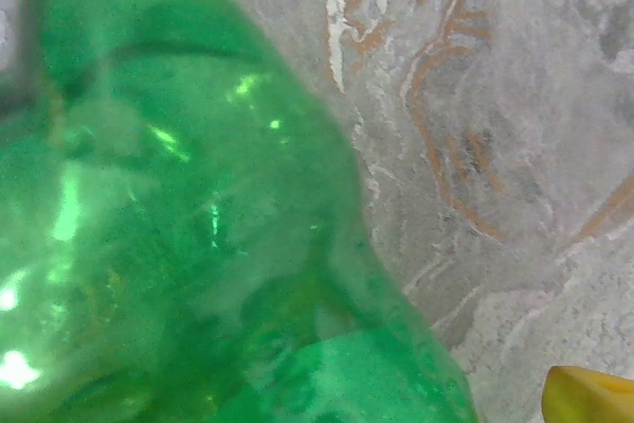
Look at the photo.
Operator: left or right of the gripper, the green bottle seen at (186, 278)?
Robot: Left.
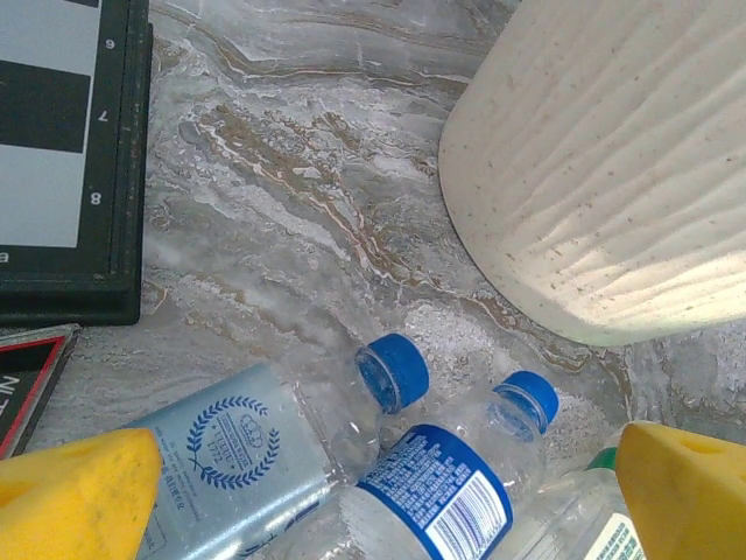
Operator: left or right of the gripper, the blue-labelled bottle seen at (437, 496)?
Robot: Right.
